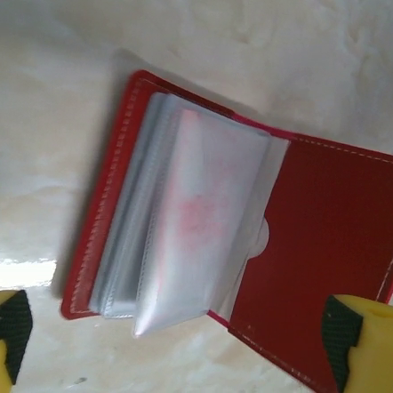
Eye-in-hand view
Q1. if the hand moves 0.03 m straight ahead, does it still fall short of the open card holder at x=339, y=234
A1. yes

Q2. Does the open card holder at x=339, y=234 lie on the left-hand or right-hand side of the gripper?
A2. Pretty sure it's right.

